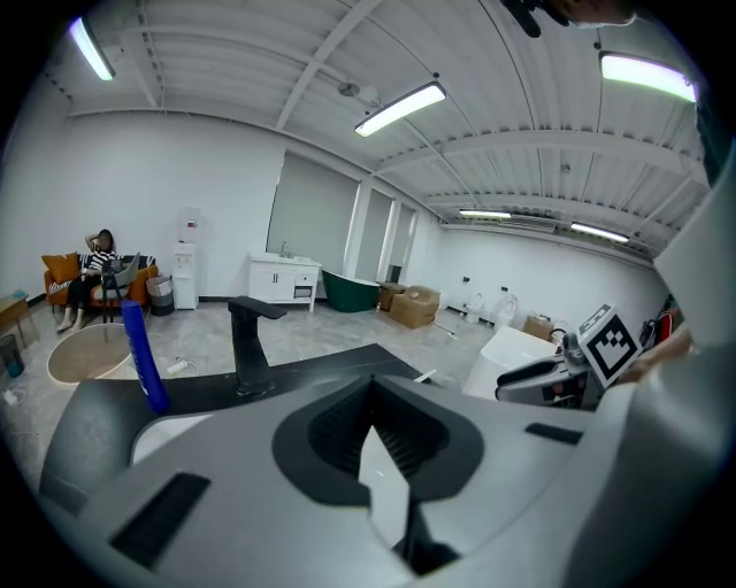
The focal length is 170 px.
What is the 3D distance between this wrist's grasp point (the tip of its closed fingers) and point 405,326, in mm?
2868

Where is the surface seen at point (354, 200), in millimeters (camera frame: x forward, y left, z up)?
(3142, 297, 1821)

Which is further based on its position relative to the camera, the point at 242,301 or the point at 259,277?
the point at 259,277

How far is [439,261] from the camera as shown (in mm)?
5315

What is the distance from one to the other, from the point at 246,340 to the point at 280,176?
2948mm

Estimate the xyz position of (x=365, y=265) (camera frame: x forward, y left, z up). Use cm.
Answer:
(377.5, 10.7, 60.6)

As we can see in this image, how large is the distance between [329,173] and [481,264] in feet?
14.379

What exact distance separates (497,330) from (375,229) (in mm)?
3783

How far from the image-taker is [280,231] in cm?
246.6

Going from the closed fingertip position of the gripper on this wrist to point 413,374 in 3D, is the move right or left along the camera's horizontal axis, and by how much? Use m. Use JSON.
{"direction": "right", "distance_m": 0.112}

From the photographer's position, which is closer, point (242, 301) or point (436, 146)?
point (242, 301)

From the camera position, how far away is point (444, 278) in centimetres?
519.8

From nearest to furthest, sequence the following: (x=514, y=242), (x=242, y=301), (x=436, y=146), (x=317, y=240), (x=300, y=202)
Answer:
1. (x=242, y=301)
2. (x=436, y=146)
3. (x=300, y=202)
4. (x=317, y=240)
5. (x=514, y=242)

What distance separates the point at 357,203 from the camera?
10.381 ft

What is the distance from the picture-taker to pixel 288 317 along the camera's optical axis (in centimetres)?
224.4

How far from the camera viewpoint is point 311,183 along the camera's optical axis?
2.521 metres

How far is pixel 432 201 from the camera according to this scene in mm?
3824

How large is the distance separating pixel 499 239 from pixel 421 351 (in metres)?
4.052

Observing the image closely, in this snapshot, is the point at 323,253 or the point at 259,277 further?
the point at 323,253

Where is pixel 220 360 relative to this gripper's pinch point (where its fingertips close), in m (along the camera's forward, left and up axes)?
(1.032, 1.270, -0.512)

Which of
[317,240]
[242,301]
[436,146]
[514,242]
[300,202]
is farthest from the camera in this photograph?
[514,242]

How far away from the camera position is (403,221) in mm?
4135

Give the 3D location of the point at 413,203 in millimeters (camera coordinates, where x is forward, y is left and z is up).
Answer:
(4090, -1113, 2302)

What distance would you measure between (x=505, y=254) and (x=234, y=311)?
5.335 metres

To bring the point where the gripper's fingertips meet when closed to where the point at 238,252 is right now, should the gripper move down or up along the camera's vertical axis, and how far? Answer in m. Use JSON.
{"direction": "up", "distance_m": 0.650}

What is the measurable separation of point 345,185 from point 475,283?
13.639 feet

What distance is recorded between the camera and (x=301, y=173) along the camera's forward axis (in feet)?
7.803
